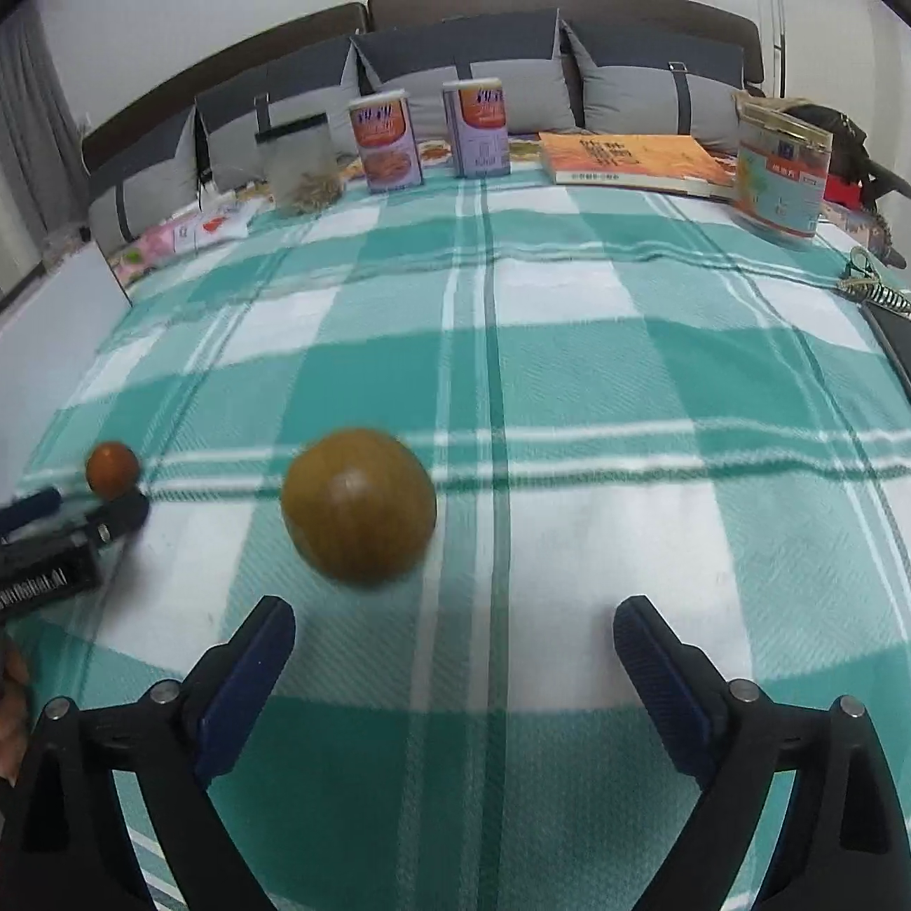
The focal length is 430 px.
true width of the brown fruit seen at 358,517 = 0.044 metres
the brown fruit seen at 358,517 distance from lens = 0.111 metres
